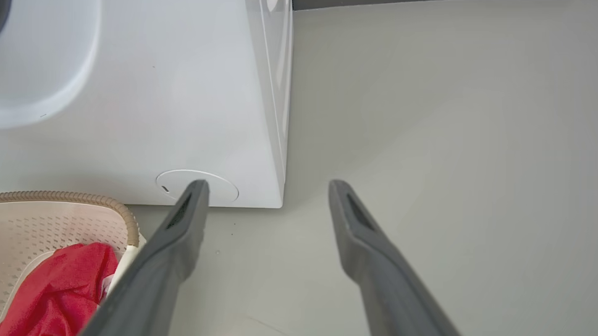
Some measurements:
Prompt: I want to know how far the spot at [256, 123] is from the camera.
a: 1196 mm
b: 594 mm
c: 295 mm
d: 2406 mm
Response: c: 295 mm

Prompt: How far is the spot at [101, 34] from where the picture was taken?
a: 792 mm
b: 406 mm
c: 107 mm
d: 208 mm
Response: d: 208 mm

Prompt: In three-dimensional space, how far apart are the spot at [148, 201] and the spot at [277, 81]?
a: 190 mm
b: 273 mm
Response: b: 273 mm

Prompt: what is distance between the spot at [560, 123] and the spot at [101, 34]
a: 691 mm
b: 493 mm
c: 252 mm
d: 352 mm
Response: a: 691 mm

Prompt: is the spot at [148, 201] behind the spot at [266, 1] depth-wise
a: Yes
b: No
Response: a: Yes

Prompt: Is the spot at [277, 81] further back in the scene than the spot at [560, 123]?
a: No
b: Yes
Response: a: No

